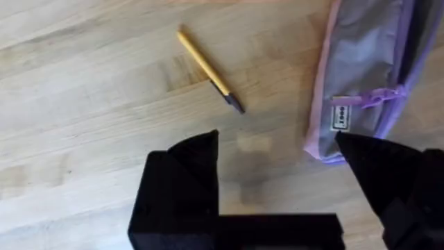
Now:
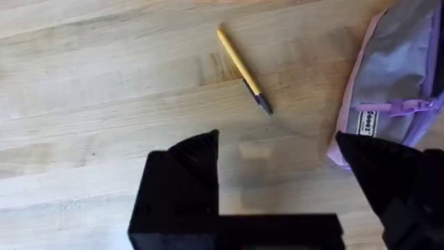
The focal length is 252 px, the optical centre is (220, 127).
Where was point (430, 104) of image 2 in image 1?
[395, 92]
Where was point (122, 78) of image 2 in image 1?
[88, 91]
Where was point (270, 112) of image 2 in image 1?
[242, 111]
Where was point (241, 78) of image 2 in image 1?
[208, 79]
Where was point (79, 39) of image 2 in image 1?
[38, 55]
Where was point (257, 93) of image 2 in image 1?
[227, 93]
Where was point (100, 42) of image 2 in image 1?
[61, 56]
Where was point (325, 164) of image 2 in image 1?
[303, 159]
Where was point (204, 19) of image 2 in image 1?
[164, 21]
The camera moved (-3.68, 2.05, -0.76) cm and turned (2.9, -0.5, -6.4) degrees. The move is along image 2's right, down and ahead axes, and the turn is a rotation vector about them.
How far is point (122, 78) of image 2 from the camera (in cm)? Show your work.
Same point in image 1: (88, 91)
Lens distortion: small
Without the rotation = (88, 91) rotated by (-2.9, 0.5, 6.4) degrees = (96, 90)
Shift in x = 96 − 122 = -26 px
Pixels from centre = 96 − 220 = -124 px
Depth = (focal length × move right − pixels from centre × move ahead) / shift = (252 × (-3.68) − (-124) × (-0.76)) / (-26) = (-927.36 − 94.24) / (-26) = -1021.6 / (-26) = 39.3 cm
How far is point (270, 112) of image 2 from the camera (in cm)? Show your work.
Same point in image 1: (242, 111)
Lens distortion: small
Without the rotation = (242, 111) rotated by (-2.9, 0.5, 6.4) degrees = (245, 126)
Shift in x = 245 − 270 = -25 px
Pixels from centre = 245 − 220 = 25 px
Depth = (focal length × move right − pixels from centre × move ahead) / shift = (252 × (-3.68) − 25 × (-0.76)) / (-25) = (-927.36 − (-19)) / (-25) = -908.36 / (-25) = 36.3 cm
